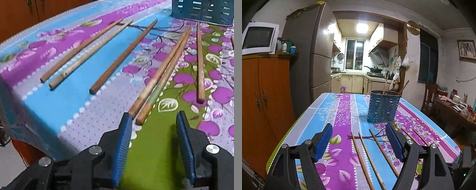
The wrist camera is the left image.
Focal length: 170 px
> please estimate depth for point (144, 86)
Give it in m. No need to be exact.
It's about 0.17 metres away.
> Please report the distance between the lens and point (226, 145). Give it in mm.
I'd estimate 104 millimetres.
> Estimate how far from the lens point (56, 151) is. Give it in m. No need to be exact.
About 0.15 metres from the camera.
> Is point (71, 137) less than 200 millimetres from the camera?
yes
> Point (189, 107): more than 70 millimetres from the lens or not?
yes
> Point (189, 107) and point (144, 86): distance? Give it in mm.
Close to 51 millimetres.
